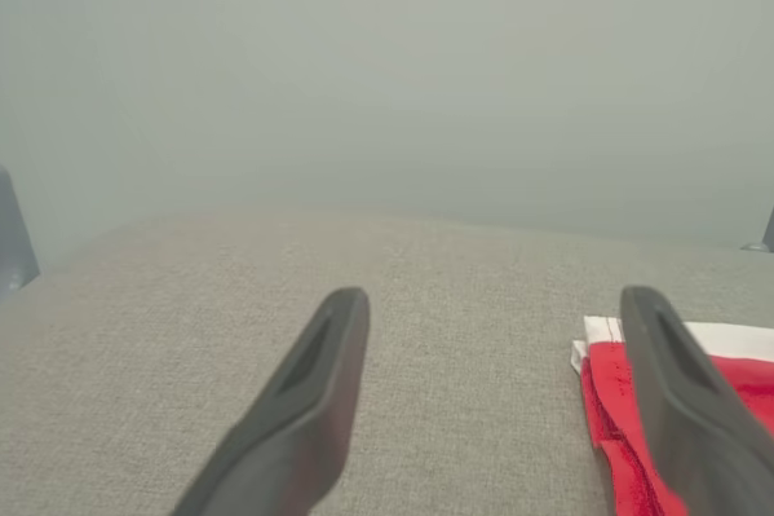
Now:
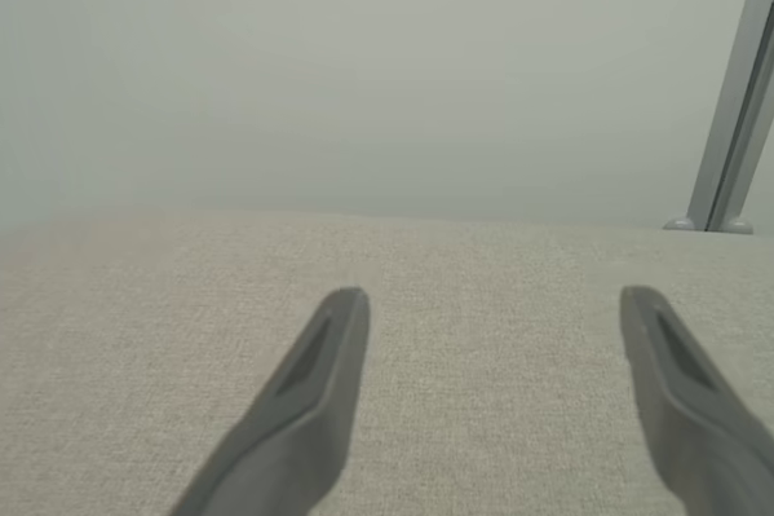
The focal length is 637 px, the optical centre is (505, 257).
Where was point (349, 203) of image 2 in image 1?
[431, 212]
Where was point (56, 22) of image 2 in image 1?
[177, 34]
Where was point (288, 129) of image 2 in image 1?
[379, 140]
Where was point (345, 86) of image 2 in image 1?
[435, 100]
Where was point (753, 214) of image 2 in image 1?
out of view
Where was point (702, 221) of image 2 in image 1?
out of view
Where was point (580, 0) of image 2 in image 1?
[665, 25]
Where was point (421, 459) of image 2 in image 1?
[513, 443]
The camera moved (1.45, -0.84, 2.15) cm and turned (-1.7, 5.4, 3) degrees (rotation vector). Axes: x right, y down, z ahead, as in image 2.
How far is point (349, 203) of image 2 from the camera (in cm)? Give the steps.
Match in image 1: (431, 212)
Lens distortion: small
Without the rotation = (431, 212) rotated by (1.7, -5.4, -3) degrees = (366, 198)
Disparity in x = 366 - 349 = 17 px
Pixels from centre = 366 - 505 = -139 px
Depth = (focal length · move right - pixels from centre · move ahead) / disparity = (637 · 1.45 - (-139) · 2.15) / 17 = (923.65 - (-298.85)) / 17 = 1222.5 / 17 = 71.9 cm
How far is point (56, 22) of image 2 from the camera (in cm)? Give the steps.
Match in image 1: (177, 34)
Lens distortion: too large to triangulate
Depth by eye ≈ 61.4 cm
